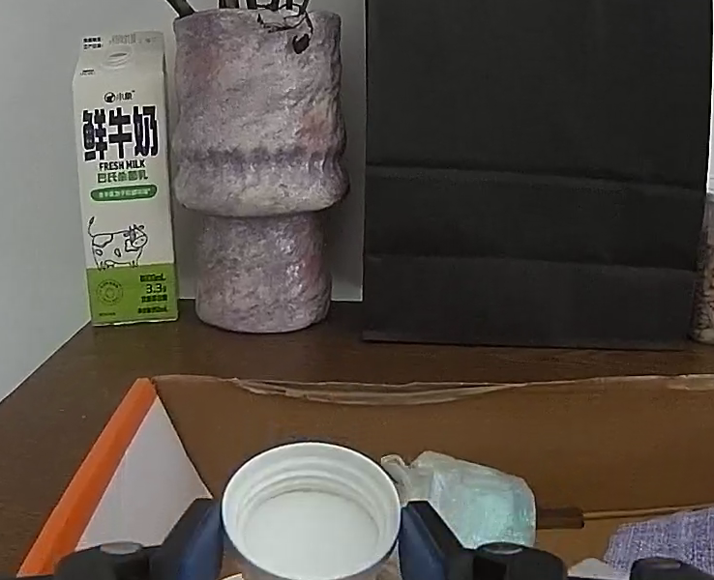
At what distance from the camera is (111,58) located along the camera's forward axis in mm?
535

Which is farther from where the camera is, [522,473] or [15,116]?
[15,116]

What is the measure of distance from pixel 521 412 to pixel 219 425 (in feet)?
0.43

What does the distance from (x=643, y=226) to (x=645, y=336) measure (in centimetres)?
8.7

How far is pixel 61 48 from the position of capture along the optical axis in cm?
61.4

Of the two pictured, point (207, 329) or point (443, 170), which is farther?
point (207, 329)

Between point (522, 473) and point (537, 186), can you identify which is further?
point (537, 186)

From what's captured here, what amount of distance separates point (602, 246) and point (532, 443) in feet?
0.85

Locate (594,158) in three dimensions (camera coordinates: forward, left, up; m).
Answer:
(0.508, -0.175, 0.098)

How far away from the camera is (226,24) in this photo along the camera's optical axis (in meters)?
0.48

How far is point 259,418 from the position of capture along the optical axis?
0.30 meters

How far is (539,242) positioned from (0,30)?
0.53 meters

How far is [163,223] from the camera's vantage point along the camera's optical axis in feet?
1.85

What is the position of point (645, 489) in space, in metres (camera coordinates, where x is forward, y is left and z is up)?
(0.318, -0.139, -0.093)

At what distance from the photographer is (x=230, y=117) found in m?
0.50

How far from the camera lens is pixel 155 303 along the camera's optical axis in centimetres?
57.9

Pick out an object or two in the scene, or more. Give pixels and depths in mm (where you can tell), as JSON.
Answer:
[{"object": "orange cardboard box", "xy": [499, 438], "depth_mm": 307}, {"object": "black paper bag", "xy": [538, 129], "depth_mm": 508}, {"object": "milk carton", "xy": [124, 182], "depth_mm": 548}, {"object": "white screw cap", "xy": [311, 522]}]

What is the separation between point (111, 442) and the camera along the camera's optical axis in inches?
9.47
